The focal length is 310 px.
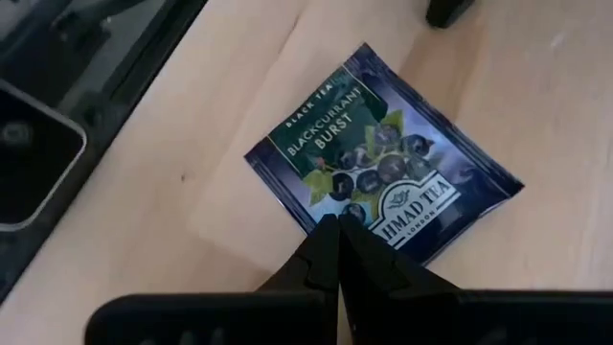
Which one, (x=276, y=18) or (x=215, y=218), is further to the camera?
(x=276, y=18)

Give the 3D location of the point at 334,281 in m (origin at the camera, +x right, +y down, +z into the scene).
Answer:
(0.005, 0.022, 0.062)

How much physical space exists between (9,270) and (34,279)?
1.0cm

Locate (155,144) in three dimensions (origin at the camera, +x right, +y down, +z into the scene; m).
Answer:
(-0.064, -0.012, 0.128)

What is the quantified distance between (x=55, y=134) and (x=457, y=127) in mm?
148

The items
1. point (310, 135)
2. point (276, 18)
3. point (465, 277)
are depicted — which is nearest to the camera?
point (465, 277)

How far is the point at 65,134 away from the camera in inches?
4.48

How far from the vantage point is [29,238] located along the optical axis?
11.7 centimetres

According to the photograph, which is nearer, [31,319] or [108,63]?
[31,319]

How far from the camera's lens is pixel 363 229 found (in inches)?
3.56

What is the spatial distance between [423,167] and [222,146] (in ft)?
0.253

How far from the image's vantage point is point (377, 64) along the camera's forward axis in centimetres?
12.9

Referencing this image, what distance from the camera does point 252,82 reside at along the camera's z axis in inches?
5.26

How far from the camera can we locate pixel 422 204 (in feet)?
0.347

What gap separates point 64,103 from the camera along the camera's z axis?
0.119 m

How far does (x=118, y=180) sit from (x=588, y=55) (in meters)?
0.195

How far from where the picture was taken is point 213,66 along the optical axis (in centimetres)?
13.8

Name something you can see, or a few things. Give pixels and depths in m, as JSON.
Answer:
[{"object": "dark blue tea sachet", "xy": [384, 172], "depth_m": 0.111}]
